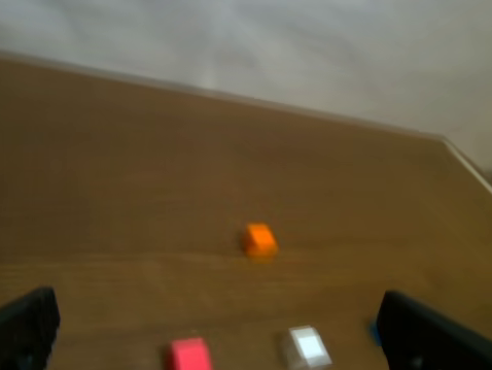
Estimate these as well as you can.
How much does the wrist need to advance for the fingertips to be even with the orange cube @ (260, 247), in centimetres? Roughly 24.3 centimetres
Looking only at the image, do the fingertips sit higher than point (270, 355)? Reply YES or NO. YES
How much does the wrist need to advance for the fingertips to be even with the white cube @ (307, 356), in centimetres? Roughly 13.3 centimetres
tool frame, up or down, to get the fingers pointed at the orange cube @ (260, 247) Down
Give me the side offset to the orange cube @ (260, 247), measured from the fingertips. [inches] Right by 1.5 inches
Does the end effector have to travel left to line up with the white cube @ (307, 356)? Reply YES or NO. NO
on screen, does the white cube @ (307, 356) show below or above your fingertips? Below
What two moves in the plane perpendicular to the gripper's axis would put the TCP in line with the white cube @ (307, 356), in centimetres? Right by 7.5 centimetres, down by 19.5 centimetres
